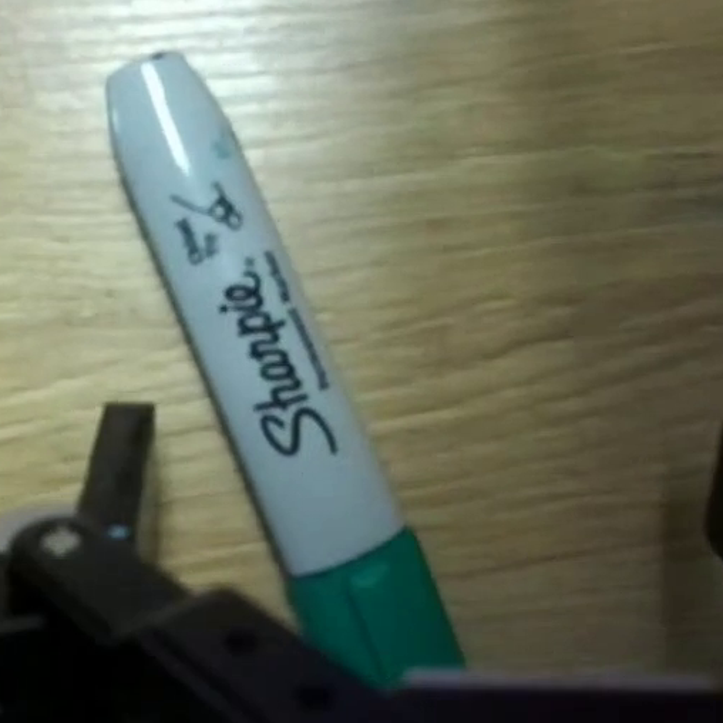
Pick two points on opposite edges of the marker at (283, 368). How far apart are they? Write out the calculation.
Physical size ≈ 2.0 cm
Edges: (212, 398), (327, 351)
Size in pixels = √((327 - 212)² + (398 - 351)²) = 124 px
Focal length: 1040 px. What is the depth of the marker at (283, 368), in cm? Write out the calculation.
Depth = focal length × physical size / size in pixels = 1040 × 2.0 / 124 = 16.8 cm
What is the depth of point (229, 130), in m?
0.18
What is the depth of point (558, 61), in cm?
18.8
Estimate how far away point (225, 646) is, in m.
0.09
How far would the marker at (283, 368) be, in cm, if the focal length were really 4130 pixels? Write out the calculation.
Depth = focal length × physical size / size in pixels = 4130 × 2.0 / 124 = 66.6 cm
